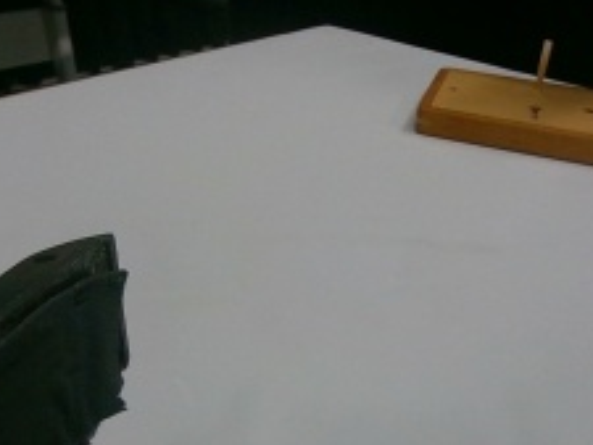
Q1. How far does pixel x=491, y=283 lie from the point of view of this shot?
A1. 0.273 m

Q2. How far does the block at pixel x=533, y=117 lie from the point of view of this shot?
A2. 0.413 m

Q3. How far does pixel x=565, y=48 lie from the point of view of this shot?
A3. 0.602 m

